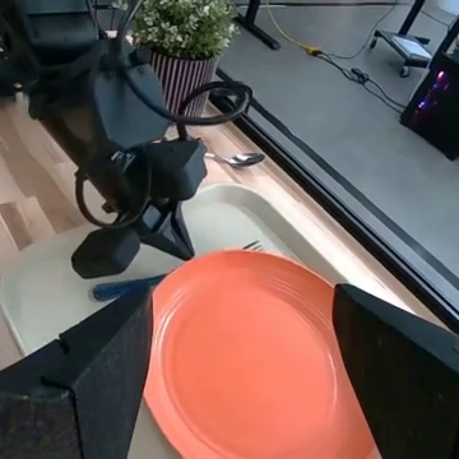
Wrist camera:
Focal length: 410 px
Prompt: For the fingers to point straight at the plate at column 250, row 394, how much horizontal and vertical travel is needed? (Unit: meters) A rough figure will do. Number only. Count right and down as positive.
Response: (0.03, 0.24)

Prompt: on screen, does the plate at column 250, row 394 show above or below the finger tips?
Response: below

